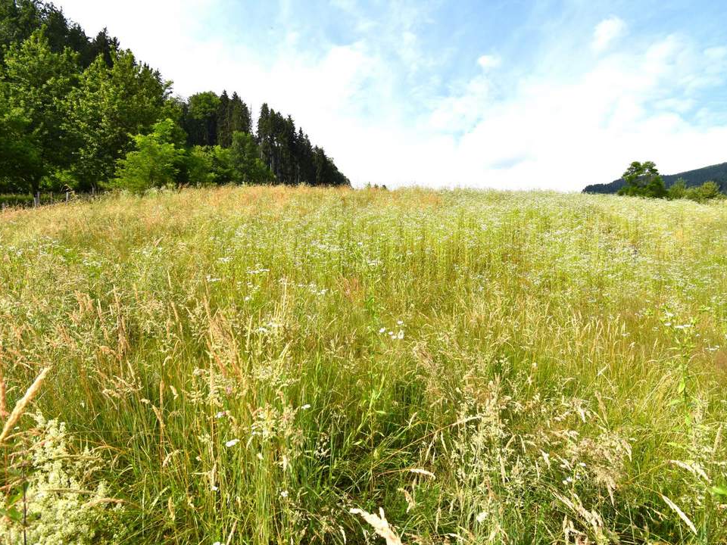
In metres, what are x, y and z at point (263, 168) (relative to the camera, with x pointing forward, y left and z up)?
(53.52, 16.00, 16.52)

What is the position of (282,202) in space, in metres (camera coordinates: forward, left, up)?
(10.88, 2.61, 2.26)

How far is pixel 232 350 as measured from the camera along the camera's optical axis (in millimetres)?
1612

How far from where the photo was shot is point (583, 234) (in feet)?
29.8

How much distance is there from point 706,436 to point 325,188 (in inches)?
610

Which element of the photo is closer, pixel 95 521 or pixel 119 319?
pixel 95 521

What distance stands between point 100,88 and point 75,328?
31619 mm

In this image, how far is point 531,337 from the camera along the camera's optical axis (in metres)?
3.02

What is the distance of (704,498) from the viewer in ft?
5.26

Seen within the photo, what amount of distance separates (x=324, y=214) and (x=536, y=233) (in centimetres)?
526

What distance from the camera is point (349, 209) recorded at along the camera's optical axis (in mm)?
10513

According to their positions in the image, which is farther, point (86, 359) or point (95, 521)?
point (86, 359)

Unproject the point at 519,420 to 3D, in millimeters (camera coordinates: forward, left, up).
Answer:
(2228, -996, -951)

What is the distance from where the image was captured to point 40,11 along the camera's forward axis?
137 feet

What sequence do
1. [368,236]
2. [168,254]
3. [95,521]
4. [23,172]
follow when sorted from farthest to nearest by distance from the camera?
[23,172]
[368,236]
[168,254]
[95,521]

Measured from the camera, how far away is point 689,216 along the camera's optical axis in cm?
1299

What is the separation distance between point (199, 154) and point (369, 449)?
99.4 feet

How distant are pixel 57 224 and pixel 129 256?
3.73 m

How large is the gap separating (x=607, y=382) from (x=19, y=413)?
10.9 ft

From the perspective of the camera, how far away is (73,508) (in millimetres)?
1239

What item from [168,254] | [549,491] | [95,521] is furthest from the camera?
[168,254]

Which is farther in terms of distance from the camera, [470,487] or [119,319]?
[119,319]

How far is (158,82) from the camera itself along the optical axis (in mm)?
28707
